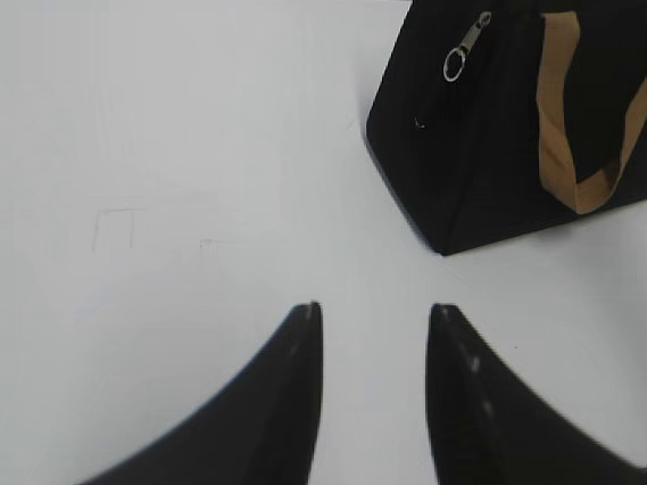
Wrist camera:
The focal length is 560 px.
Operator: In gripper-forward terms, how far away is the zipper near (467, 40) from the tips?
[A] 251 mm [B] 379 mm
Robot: A
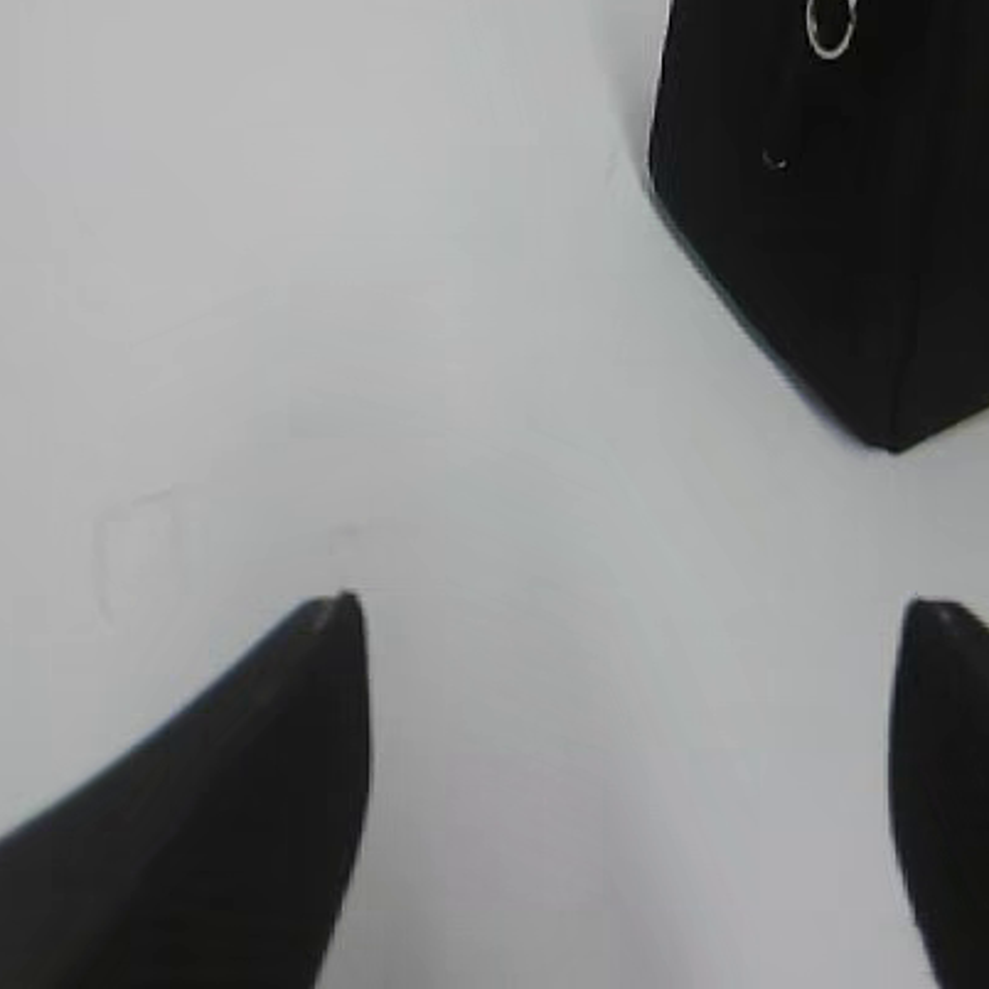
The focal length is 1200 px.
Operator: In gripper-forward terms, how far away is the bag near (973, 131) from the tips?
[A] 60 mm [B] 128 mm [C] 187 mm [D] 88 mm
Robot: C
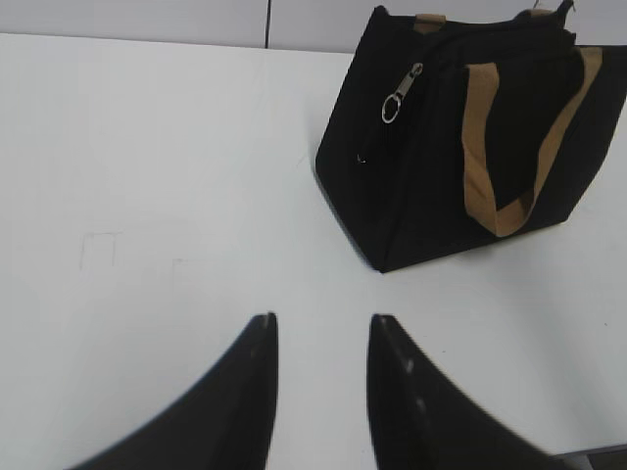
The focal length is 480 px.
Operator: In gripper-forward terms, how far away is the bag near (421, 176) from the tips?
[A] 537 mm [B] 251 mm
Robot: B
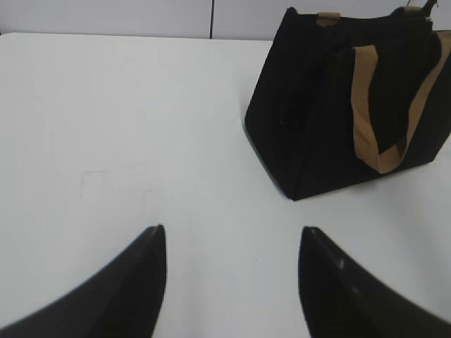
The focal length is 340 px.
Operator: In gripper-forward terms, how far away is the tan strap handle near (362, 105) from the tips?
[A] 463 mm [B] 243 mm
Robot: B
